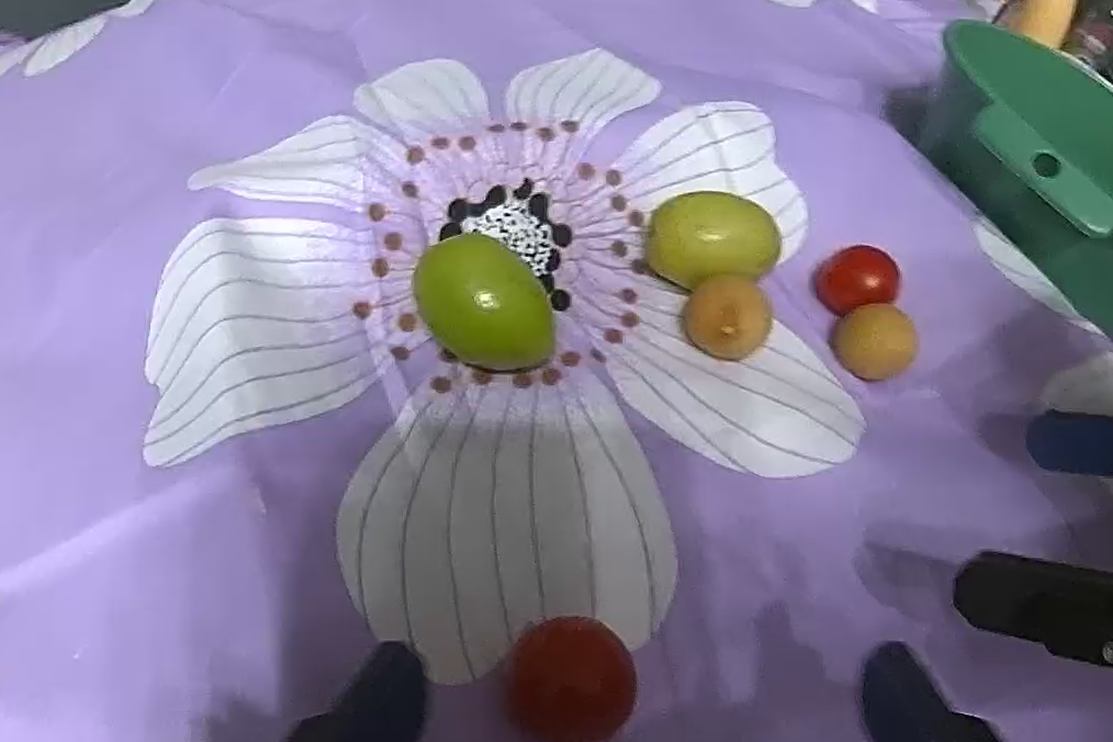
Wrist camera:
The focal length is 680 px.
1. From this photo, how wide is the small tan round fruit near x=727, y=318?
Looks like 2.6 centimeters.
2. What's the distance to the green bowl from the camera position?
The green bowl sits about 20.1 centimeters away.
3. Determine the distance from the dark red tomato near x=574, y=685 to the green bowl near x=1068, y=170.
The distance is about 24.3 centimeters.
